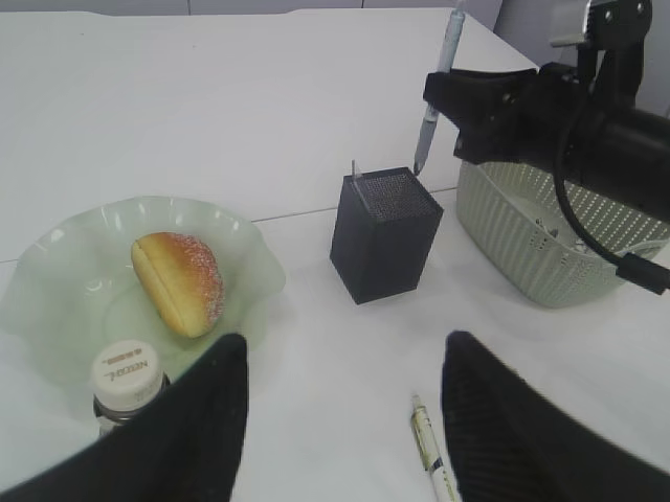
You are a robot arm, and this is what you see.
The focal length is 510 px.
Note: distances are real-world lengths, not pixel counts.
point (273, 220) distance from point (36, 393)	283 mm
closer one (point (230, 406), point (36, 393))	point (230, 406)
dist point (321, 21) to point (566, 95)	806 mm
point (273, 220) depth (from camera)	590 mm
